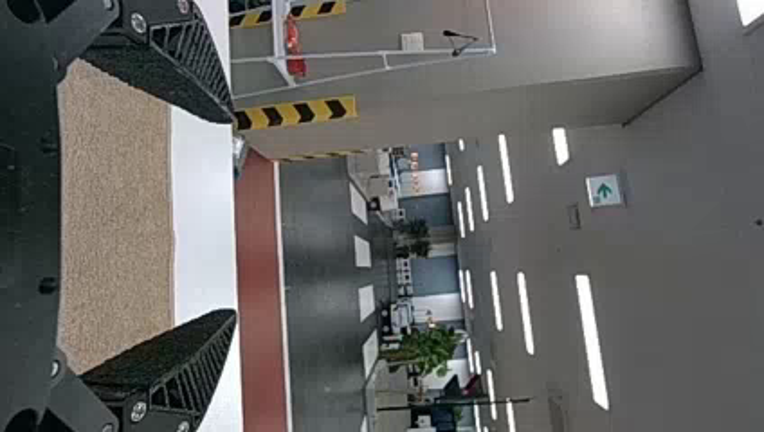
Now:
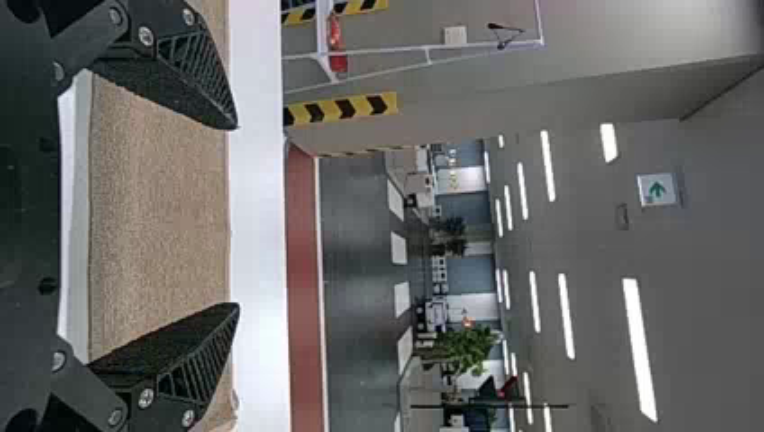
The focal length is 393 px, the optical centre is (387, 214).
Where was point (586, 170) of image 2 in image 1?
[541, 172]
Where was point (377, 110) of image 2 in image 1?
[336, 114]
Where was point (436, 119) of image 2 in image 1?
[396, 124]
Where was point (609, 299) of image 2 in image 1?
[565, 296]
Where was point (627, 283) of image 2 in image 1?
[580, 280]
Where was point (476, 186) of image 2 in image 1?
[438, 188]
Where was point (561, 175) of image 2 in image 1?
[518, 177]
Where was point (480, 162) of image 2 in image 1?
[441, 165]
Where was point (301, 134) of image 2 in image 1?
[259, 138]
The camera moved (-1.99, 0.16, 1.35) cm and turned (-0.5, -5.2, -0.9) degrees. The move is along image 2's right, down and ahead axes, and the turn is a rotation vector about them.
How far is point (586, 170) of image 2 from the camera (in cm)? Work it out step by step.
In image 1: (541, 172)
Lens distortion: small
With the camera's turn undone = (541, 172) rotated by (0.5, 5.2, 0.9) degrees = (585, 170)
Disparity in x = 585 - 586 = -1 px, too small to triangulate
Depth by eye ≈ 471.0 cm
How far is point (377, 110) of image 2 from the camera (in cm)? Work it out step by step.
In image 1: (336, 114)
Lens distortion: small
With the camera's turn undone = (336, 114) rotated by (0.5, 5.2, 0.9) degrees = (373, 111)
Disparity in x = 373 - 377 = -4 px, too small to triangulate
Depth by eye ≈ 227.9 cm
